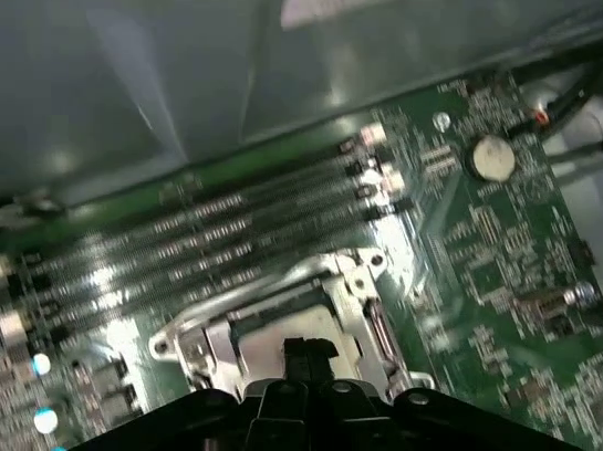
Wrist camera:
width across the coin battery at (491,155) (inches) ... 0.8
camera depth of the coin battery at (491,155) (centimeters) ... 19.3
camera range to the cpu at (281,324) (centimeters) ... 17.1
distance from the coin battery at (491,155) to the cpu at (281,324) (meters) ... 0.117
